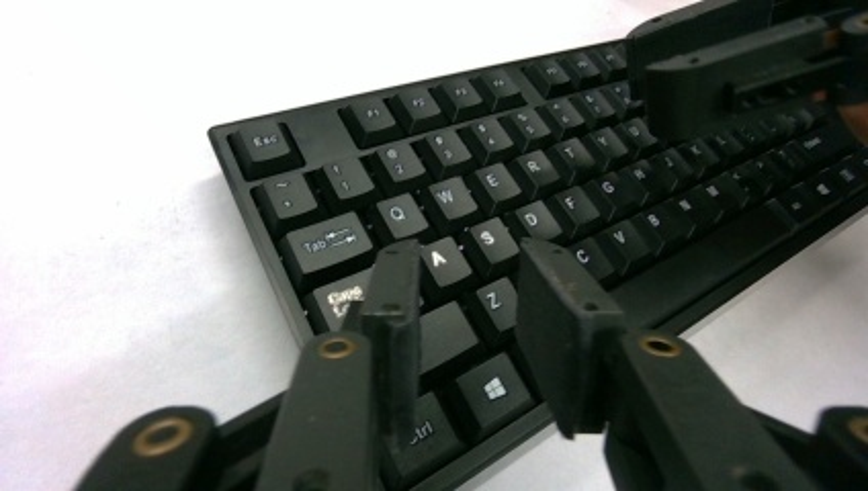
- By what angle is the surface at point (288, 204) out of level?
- 1°
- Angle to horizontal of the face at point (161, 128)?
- 0°
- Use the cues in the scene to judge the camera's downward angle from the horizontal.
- 57°
